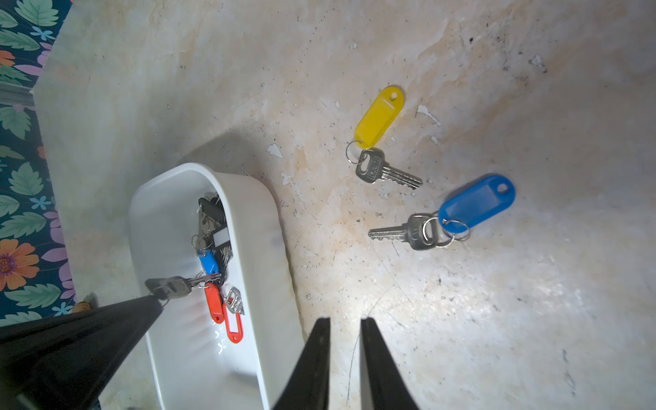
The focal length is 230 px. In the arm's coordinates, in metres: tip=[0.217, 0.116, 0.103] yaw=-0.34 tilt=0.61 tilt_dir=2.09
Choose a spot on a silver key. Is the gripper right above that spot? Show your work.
Silver key: at (406, 232)
Going straight down, the gripper lands at: (394, 261)
Offset right in the picture ≈ 0.009 m
Offset up in the picture ≈ 0.023 m
Picture right, in the arm's axes = (cos(yaw), sin(yaw)) = (cos(-0.34), sin(-0.34)) = (0.943, -0.333)
Picture up, in the arm's axes = (-sin(yaw), cos(yaw)) = (0.333, 0.943)
Move = offset right × picture right + offset up × picture up = 0.009 × (0.943, -0.333) + 0.023 × (0.333, 0.943) = (0.016, 0.019) m
Goal = tip + move = (0.217, 0.116) + (0.016, 0.019) = (0.233, 0.135) m
Length of the move = √(0.016² + 0.019²) = 0.025 m
Lined up (within 0.02 m)? 0.025 ≥ 0.02, so no
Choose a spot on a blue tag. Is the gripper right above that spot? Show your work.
Blue tag: at (475, 205)
Going straight down, the gripper lands at: (394, 261)
Offset right in the picture ≈ 0.052 m
Offset up in the picture ≈ 0.045 m
Picture right, in the arm's axes = (cos(yaw), sin(yaw)) = (cos(-0.34), sin(-0.34)) = (0.943, -0.333)
Picture up, in the arm's axes = (-sin(yaw), cos(yaw)) = (0.333, 0.943)
Move = offset right × picture right + offset up × picture up = 0.052 × (0.943, -0.333) + 0.045 × (0.333, 0.943) = (0.064, 0.025) m
Goal = tip + move = (0.217, 0.116) + (0.064, 0.025) = (0.281, 0.141) m
Length of the move = √(0.064² + 0.025²) = 0.069 m
Lined up (within 0.02 m)? 0.069 ≥ 0.02, so no
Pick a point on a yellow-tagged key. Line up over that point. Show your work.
Yellow-tagged key: at (386, 107)
Going straight down, the gripper lands at: (394, 261)
Offset right in the picture ≈ -0.008 m
Offset up in the picture ≈ 0.111 m
Picture right, in the arm's axes = (cos(yaw), sin(yaw)) = (cos(-0.34), sin(-0.34)) = (0.943, -0.333)
Picture up, in the arm's axes = (-sin(yaw), cos(yaw)) = (0.333, 0.943)
Move = offset right × picture right + offset up × picture up = -0.008 × (0.943, -0.333) + 0.111 × (0.333, 0.943) = (0.029, 0.107) m
Goal = tip + move = (0.217, 0.116) + (0.029, 0.107) = (0.246, 0.223) m
Length of the move = √(0.029² + 0.107²) = 0.111 m
Lined up already (within 0.02 m)? 0.111 ≥ 0.02, so no
